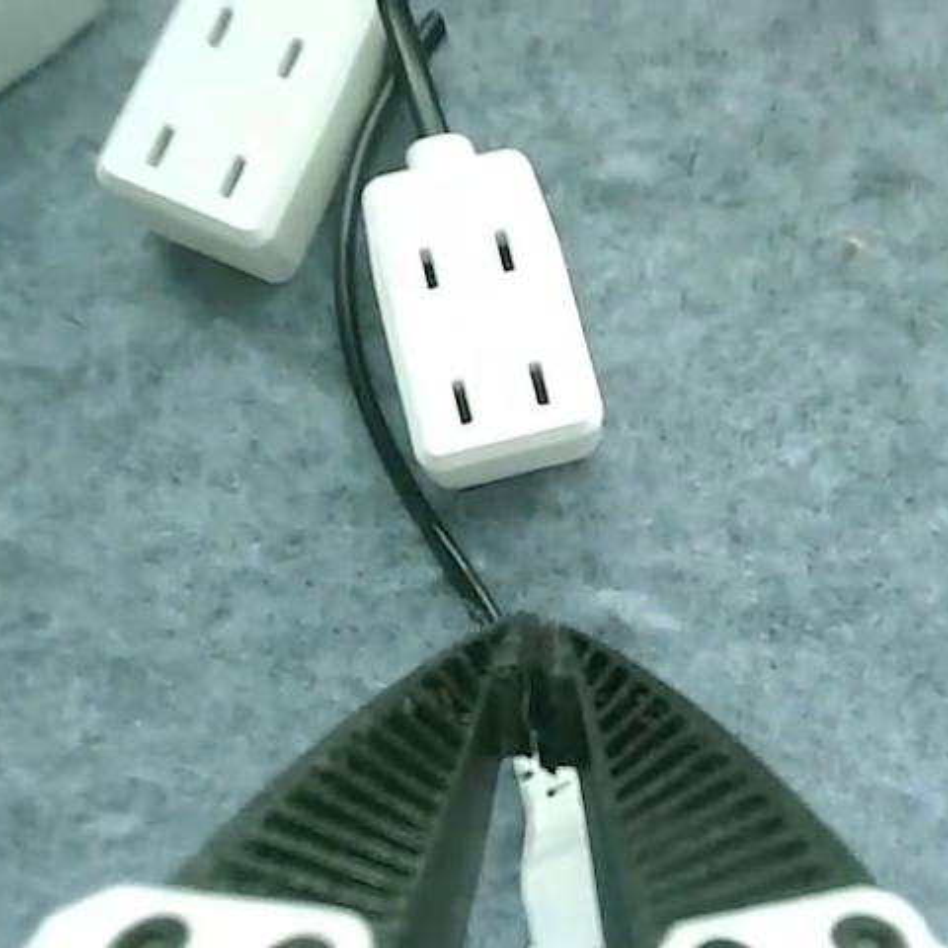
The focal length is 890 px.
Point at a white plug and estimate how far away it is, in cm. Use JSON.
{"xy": [473, 287], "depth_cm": 13.8}
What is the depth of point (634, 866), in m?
0.08
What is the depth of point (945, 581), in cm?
15.0
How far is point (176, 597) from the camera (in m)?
0.15
